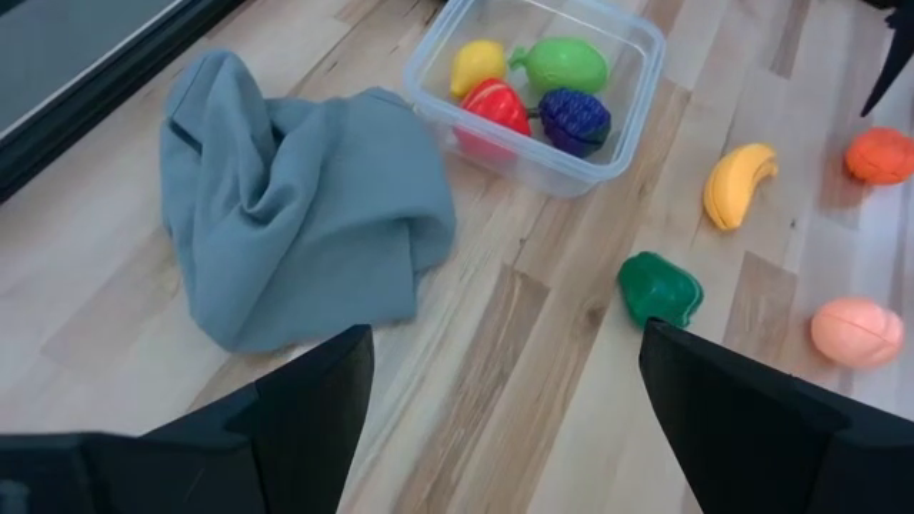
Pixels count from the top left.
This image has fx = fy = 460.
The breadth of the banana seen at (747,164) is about 36 mm.
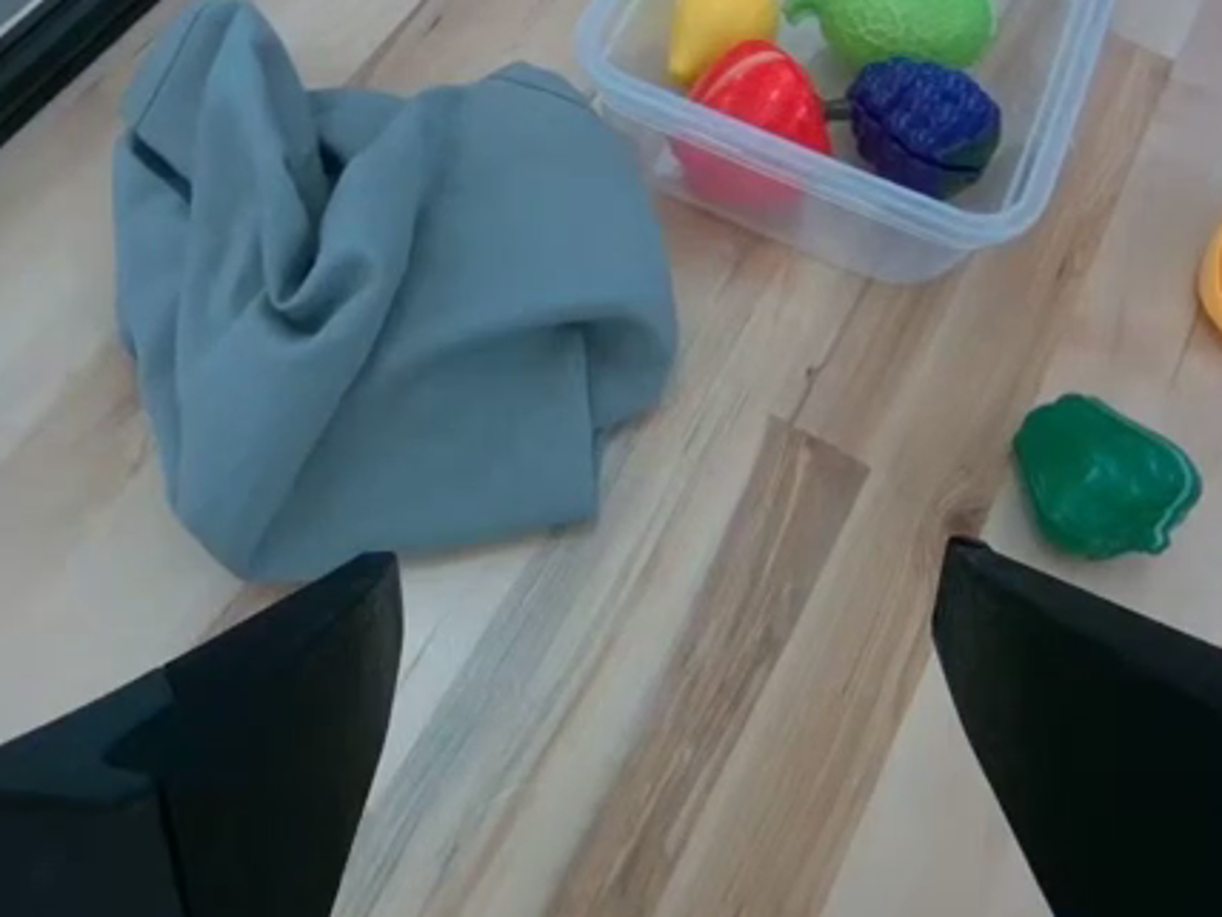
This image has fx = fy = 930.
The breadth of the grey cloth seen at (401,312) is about 183 mm.
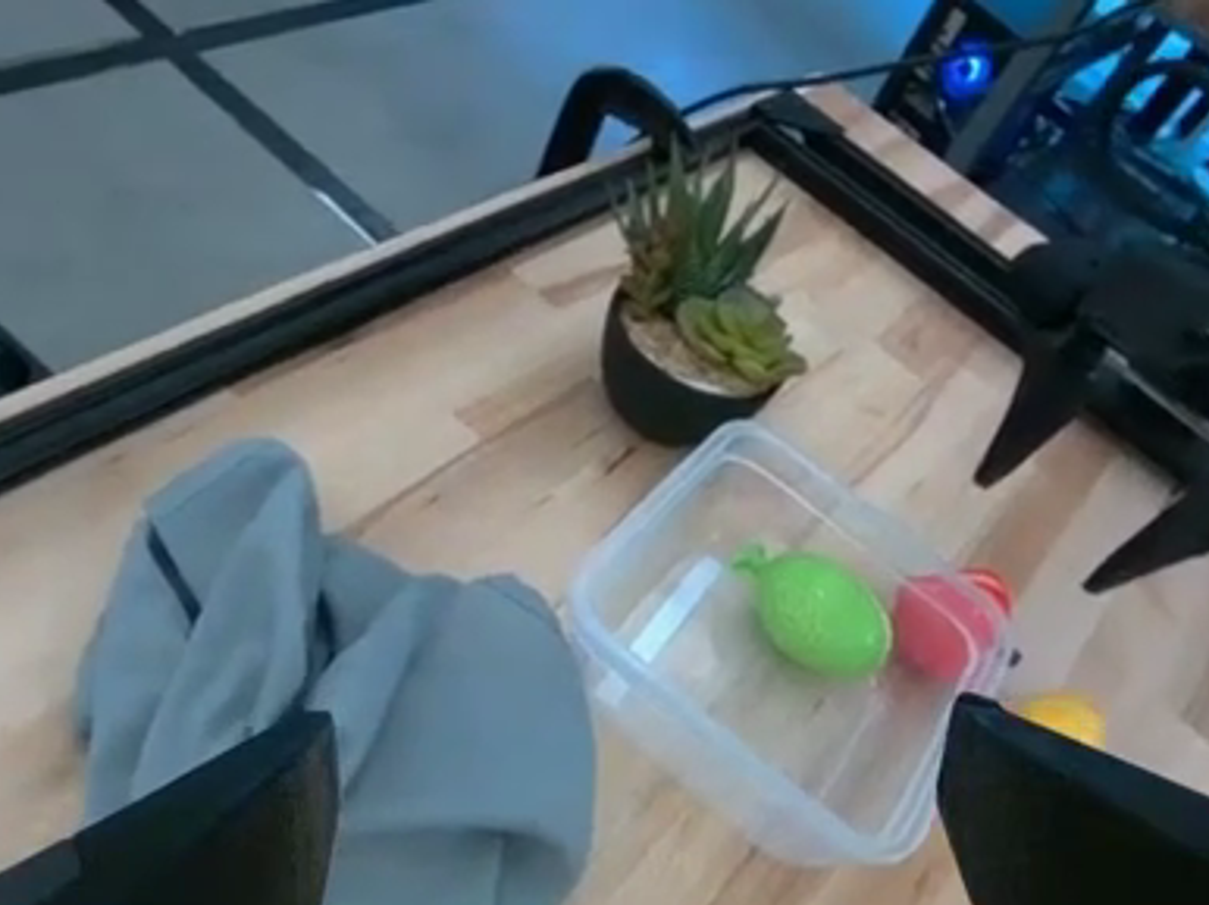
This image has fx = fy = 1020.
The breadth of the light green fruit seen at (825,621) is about 51 mm.
